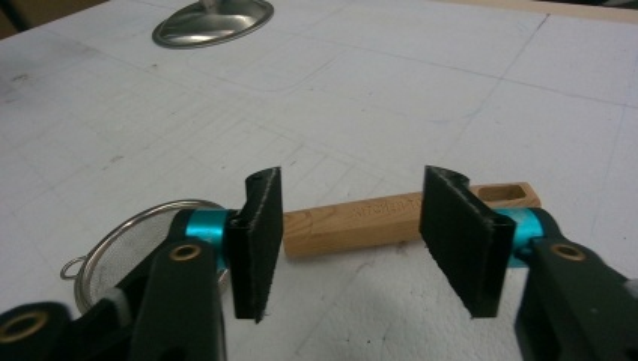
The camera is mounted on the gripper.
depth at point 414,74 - 0.252 meters.
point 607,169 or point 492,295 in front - Point 492,295.
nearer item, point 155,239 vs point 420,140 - Point 155,239.
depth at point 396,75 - 0.255 meters.
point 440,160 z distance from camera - 0.185 meters.
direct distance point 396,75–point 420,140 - 0.080 meters.
